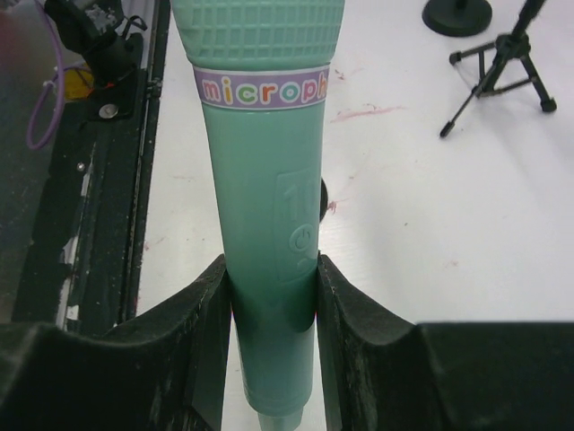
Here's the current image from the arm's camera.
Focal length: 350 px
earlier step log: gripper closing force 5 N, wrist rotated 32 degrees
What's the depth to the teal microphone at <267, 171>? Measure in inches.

approx. 3.7in

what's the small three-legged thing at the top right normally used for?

holding up a camera or phone

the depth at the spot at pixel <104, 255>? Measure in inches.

approx. 16.7in

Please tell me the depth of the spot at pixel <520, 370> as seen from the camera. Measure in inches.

approx. 1.2in

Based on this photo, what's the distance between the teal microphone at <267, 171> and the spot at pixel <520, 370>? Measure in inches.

approx. 2.9in

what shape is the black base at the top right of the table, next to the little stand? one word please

round

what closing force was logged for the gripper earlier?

the logged gripper closing force was 5 N.

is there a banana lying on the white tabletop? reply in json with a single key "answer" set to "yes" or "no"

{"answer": "no"}

